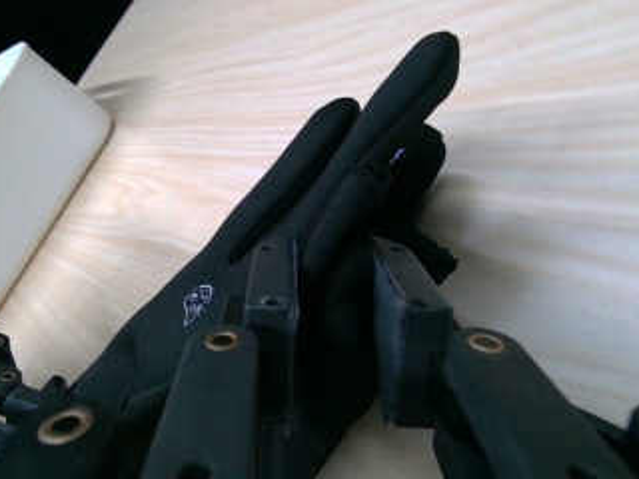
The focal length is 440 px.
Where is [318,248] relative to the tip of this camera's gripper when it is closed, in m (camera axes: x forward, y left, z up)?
(-0.017, 0.000, 0.005)

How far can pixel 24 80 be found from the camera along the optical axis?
33.2cm

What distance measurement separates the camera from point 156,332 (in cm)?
13.2

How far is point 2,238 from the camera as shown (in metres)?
0.343

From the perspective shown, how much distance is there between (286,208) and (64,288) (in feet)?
0.859

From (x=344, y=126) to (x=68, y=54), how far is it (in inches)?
41.89

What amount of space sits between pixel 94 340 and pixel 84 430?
23.0 cm

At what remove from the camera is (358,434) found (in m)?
0.142

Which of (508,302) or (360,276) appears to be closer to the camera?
(360,276)

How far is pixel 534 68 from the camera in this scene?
172mm

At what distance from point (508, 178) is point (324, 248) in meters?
0.091

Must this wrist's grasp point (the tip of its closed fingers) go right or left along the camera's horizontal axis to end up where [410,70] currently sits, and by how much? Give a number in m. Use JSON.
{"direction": "right", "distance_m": 0.019}

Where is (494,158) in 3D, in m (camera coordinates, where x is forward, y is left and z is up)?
(0.162, -0.063, 0.029)

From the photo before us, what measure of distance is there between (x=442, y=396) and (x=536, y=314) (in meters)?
0.075

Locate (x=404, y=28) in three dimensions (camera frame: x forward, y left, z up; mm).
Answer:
(228, -44, 109)

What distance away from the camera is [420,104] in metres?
0.095

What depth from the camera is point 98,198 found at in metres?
0.349

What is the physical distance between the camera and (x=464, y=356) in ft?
0.221

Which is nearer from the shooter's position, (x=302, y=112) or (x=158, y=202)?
(x=302, y=112)

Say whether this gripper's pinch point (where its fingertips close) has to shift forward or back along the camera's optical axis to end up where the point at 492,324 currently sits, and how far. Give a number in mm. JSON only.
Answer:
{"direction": "forward", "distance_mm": 23}

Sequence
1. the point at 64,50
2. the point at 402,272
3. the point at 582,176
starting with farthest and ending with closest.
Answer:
the point at 64,50
the point at 582,176
the point at 402,272

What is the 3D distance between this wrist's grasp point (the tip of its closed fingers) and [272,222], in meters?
0.021

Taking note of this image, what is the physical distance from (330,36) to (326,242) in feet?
0.687

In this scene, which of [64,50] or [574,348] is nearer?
[574,348]

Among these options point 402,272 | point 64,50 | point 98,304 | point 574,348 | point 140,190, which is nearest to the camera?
point 402,272

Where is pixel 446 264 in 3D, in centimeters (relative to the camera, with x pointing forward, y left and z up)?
(13.3, -3.8, -0.7)

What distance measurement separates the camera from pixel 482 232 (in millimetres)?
151
